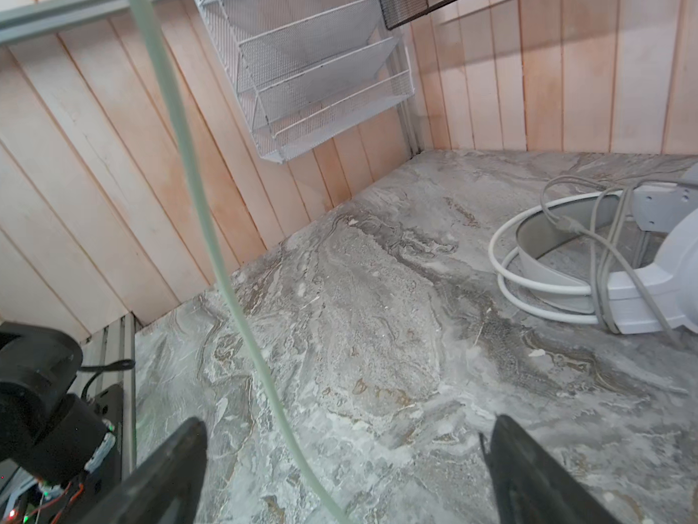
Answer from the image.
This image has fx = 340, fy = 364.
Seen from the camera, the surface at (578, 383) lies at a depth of 10 inches.
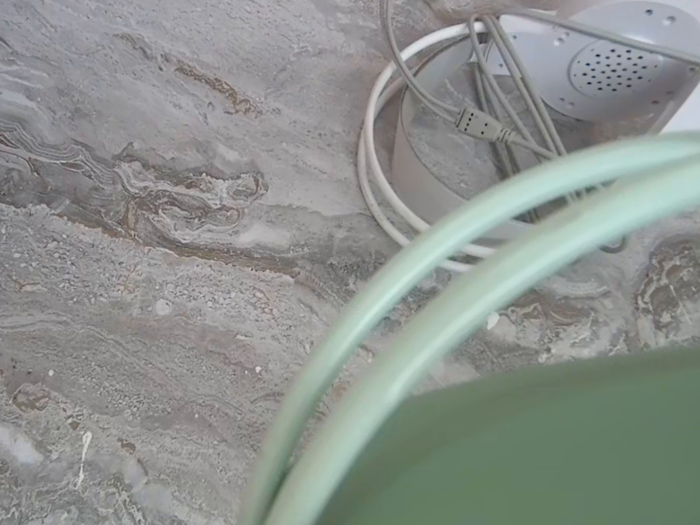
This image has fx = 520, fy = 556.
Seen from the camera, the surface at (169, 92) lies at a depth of 15 inches.
